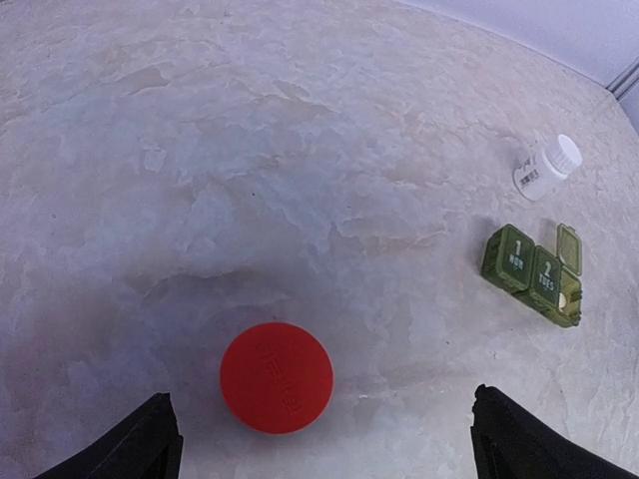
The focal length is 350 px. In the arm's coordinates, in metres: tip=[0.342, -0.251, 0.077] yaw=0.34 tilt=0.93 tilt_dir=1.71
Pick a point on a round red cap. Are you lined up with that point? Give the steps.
Round red cap: pixel (276, 369)
Where the gripper would land if lowered vertically: (293, 409)
Error right in the image ≈ -0.007 m
Error up in the image ≈ 0.018 m
Image right, in the arm's axes = (cos(yaw), sin(yaw)) = (cos(0.34), sin(0.34)) = (0.943, 0.333)
Image up, in the arm's axes = (-sin(yaw), cos(yaw)) = (-0.333, 0.943)
Move = error right * image right + error up * image up = -0.007 * (0.943, 0.333) + 0.018 * (-0.333, 0.943) = (-0.013, 0.015) m
Target = tip + move = (0.342, -0.251) + (-0.013, 0.015) = (0.329, -0.236) m
Length of the move = sqrt((-0.013)^2 + 0.015^2) = 0.01985 m
Lined up (within 0.02 m)? 0.01985 < 0.02, so yes
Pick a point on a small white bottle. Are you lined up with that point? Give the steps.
Small white bottle: pixel (549, 167)
Where the gripper would land if lowered vertically: (293, 409)
Error right in the image ≈ 0.194 m
Error up in the image ≈ 0.152 m
Image right, in the arm's axes = (cos(yaw), sin(yaw)) = (cos(0.34), sin(0.34)) = (0.943, 0.333)
Image up, in the arm's axes = (-sin(yaw), cos(yaw)) = (-0.333, 0.943)
Move = error right * image right + error up * image up = 0.194 * (0.943, 0.333) + 0.152 * (-0.333, 0.943) = (0.132, 0.208) m
Target = tip + move = (0.342, -0.251) + (0.132, 0.208) = (0.474, -0.043) m
Length of the move = sqrt(0.132^2 + 0.208^2) = 0.246 m
Lined up (within 0.02 m)? 0.246 >= 0.02, so no
